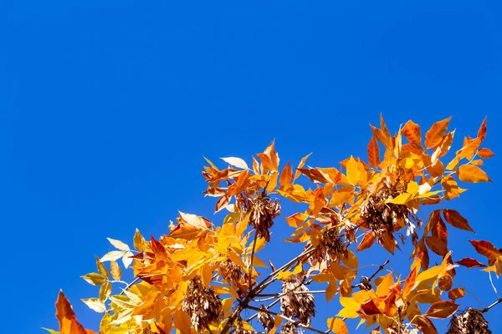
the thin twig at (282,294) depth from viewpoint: 1.6 metres
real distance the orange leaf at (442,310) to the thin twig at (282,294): 0.4 metres
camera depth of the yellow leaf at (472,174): 1.4 metres
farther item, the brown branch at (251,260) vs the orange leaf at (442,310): the brown branch
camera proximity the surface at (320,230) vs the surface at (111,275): the surface at (320,230)
